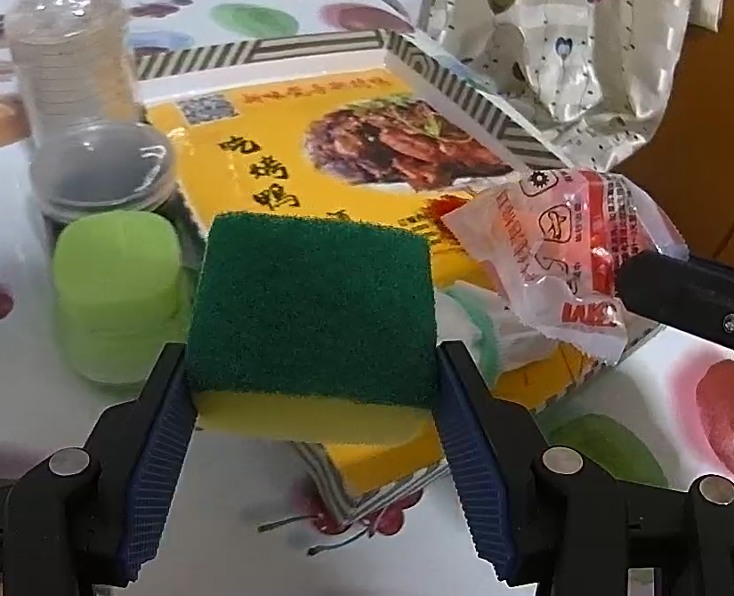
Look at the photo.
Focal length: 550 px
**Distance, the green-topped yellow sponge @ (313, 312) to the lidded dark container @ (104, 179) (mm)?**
around 147 millimetres

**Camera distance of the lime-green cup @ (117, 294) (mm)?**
around 173 millimetres

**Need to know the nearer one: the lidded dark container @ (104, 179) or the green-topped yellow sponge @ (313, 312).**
the green-topped yellow sponge

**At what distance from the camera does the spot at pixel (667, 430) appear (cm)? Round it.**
around 25 centimetres

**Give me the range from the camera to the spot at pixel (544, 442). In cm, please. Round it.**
around 9 centimetres

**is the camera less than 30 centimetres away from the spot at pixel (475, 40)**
no

